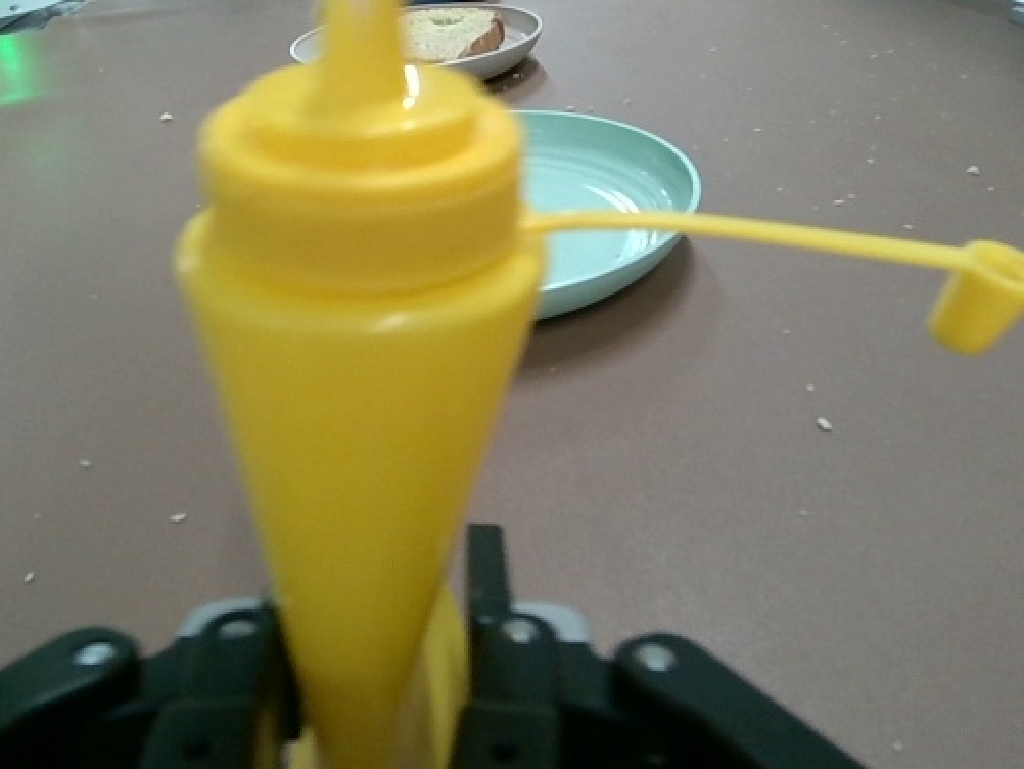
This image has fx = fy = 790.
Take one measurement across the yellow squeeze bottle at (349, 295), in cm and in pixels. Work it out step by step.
True size ≈ 3.4 cm
Endpoints: (204, 337), (542, 241)
Apparent size = √((542 - 204)² + (337 - 241)²) = 351 px
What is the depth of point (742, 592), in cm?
19.9
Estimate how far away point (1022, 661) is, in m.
0.177
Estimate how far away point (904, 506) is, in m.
0.217
